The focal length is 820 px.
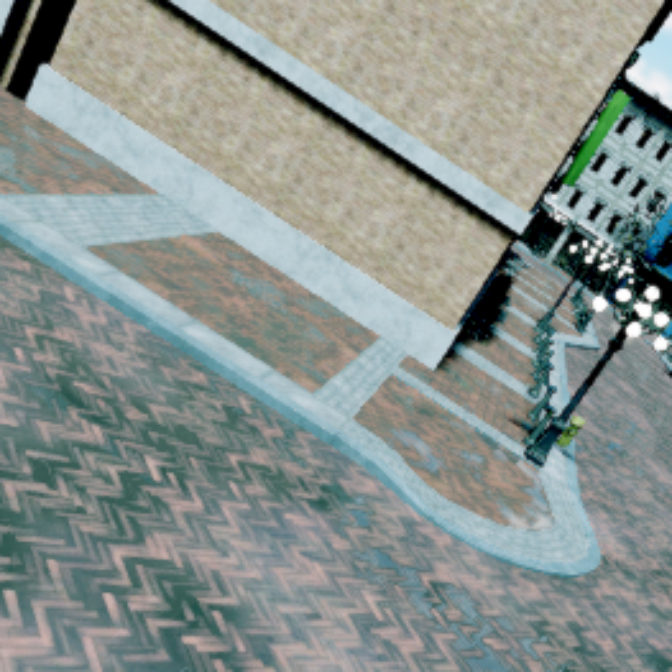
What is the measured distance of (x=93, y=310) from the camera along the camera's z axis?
423 inches

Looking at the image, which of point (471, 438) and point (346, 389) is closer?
point (346, 389)

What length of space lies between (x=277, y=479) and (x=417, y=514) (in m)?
2.07

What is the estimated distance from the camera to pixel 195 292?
42.4 feet

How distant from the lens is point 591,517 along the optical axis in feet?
44.9

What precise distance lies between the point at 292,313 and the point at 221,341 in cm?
318

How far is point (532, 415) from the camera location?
55.4ft

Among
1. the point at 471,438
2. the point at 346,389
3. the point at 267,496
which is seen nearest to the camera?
the point at 267,496

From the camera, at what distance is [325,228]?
16442mm

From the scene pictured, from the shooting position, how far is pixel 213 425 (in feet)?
31.4

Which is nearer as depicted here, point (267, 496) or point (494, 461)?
point (267, 496)

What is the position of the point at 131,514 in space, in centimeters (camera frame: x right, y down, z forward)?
(-173, 159, 726)

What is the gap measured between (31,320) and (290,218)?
7.66m

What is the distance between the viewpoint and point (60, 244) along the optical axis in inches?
463

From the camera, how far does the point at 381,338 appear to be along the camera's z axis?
1622 cm

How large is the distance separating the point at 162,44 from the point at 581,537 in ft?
38.9

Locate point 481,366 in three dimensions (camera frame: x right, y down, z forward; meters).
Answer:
(3.44, 0.77, 18.73)

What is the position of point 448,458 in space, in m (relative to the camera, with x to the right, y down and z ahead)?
(1.75, 1.90, 12.21)

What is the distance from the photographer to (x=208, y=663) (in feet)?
19.8

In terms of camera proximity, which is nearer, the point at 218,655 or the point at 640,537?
the point at 218,655

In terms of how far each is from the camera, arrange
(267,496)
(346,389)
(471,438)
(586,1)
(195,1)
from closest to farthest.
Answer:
(267,496) → (346,389) → (471,438) → (586,1) → (195,1)

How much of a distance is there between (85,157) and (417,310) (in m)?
6.75

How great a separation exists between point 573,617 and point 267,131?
10776mm
